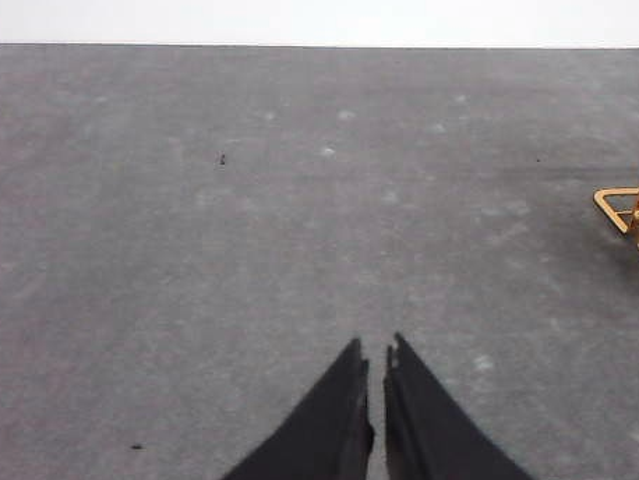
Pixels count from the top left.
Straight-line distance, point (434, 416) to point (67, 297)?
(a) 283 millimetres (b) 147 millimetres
a
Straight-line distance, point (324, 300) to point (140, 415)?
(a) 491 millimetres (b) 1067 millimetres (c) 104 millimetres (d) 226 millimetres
c
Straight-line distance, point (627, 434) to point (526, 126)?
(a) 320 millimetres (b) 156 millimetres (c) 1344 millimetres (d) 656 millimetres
a
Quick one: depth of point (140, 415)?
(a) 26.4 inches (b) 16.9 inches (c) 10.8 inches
c
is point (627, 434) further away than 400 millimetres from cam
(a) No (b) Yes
a
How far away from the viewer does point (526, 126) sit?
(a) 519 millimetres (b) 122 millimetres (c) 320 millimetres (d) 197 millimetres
a
